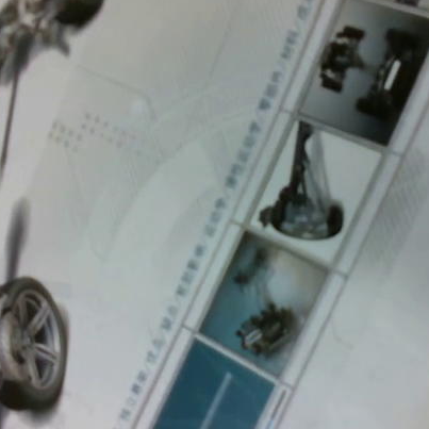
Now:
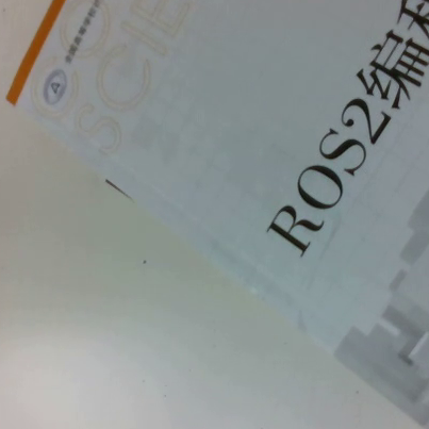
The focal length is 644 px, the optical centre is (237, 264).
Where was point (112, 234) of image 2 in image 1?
out of view
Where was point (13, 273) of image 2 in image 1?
out of view
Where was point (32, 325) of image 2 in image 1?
out of view
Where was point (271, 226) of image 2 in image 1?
out of view
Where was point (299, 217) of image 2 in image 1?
out of view
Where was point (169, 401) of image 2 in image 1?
out of view
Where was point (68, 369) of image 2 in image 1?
out of view
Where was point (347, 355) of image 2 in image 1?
out of view
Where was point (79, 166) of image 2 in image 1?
out of view
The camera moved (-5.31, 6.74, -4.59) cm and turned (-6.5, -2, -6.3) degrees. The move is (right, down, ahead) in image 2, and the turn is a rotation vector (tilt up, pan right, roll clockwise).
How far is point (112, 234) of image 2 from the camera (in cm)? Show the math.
Match in image 1: out of view, so can't triangulate
Depth ~ 29.0 cm
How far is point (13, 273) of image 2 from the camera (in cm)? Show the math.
Match in image 1: out of view, so can't triangulate
Depth ~ 31.6 cm
